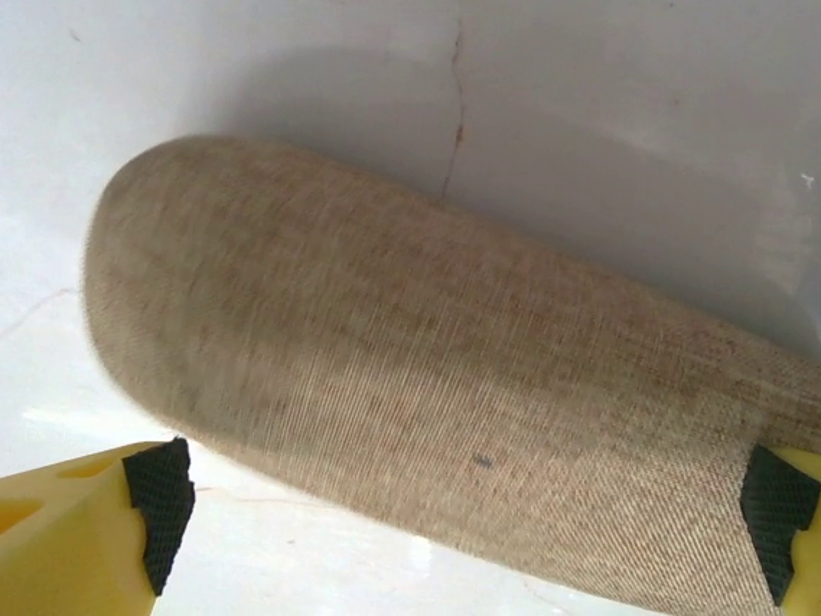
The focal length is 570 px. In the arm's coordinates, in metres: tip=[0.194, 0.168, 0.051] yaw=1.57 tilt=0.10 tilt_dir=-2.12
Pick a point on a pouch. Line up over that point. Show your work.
Pouch: pixel (433, 385)
Going straight down, the gripper lands at: (469, 448)
Gap right in the picture ≈ -0.006 m
Gap up in the picture ≈ 0.012 m
Picture right, in the arm's axes = (cos(yaw), sin(yaw)) = (cos(1.57), sin(1.57)) = (0.001, 1.000)
Picture up, in the arm's axes = (-sin(yaw), cos(yaw)) = (-1.000, 0.001)
Move = gap right × picture right + gap up × picture up = -0.006 × (0.001, 1.000) + 0.012 × (-1.000, 0.001) = (-0.012, -0.006) m
Target = tip + move = (0.194, 0.168) + (-0.012, -0.006) = (0.182, 0.162) m
Distance to move = √((-0.012)² + (-0.006)²) = 0.013 m
Lined up to begin with (within 0.02 m)? 0.013 < 0.02, so yes
